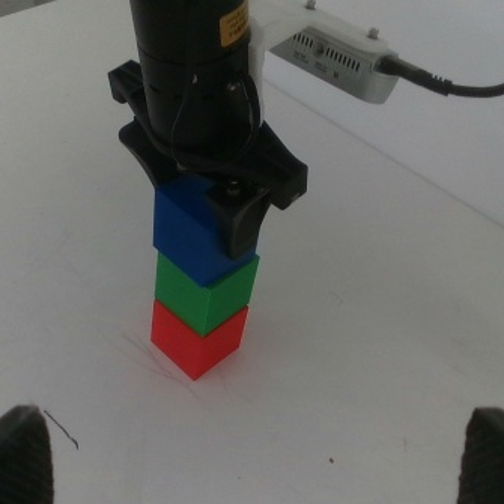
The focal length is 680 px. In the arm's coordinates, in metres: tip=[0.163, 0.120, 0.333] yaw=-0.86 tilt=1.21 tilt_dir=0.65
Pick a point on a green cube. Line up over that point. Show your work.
Green cube: at (202, 306)
Where the gripper would land: below the picture
Gap right in the picture ≈ 0.011 m
Gap up in the picture ≈ 0.256 m
Picture right, in the arm's axes = (cos(yaw), sin(yaw)) = (cos(-0.86), sin(-0.86)) = (0.652, -0.758)
Picture up, in the arm's axes = (-sin(yaw), cos(yaw)) = (0.758, 0.652)
Move = gap right × picture right + gap up × picture up = 0.011 × (0.652, -0.758) + 0.256 × (0.758, 0.652) = (0.201, 0.159) m
Goal = tip + move = (0.163, 0.120) + (0.201, 0.159) = (0.364, 0.279) m
Length of the move = √(0.201² + 0.159²) = 0.256 m
Lined up before moving (within 0.02 m)? 0.256 ≥ 0.02, so no
